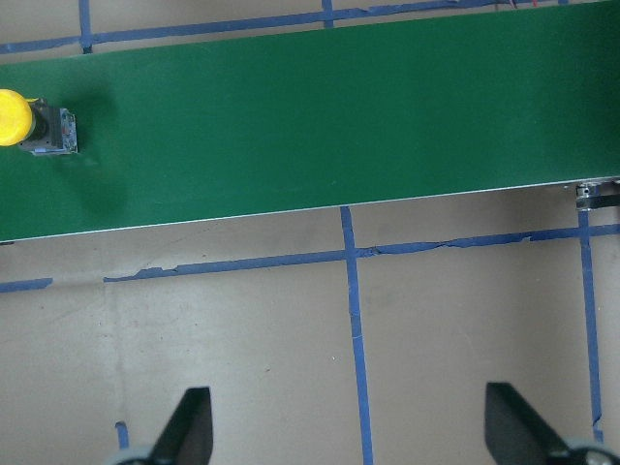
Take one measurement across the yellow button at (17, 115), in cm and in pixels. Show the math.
Real size ~ 3.4 cm
Edges: (17, 93), (17, 143)
Size in pixels = 143 - 93 = 50 px
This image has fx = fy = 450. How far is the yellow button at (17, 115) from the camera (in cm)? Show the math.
Distance from the camera = focal length * real size / size in pixels = 450 * 3.4 / 50 = 30.6 cm
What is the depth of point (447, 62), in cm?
38.0
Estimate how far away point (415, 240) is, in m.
0.454
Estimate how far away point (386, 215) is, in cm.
45.3
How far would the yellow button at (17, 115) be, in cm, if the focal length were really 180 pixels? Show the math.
Distance from the camera = focal length * real size / size in pixels = 180 * 3.4 / 50 = 12.2 cm
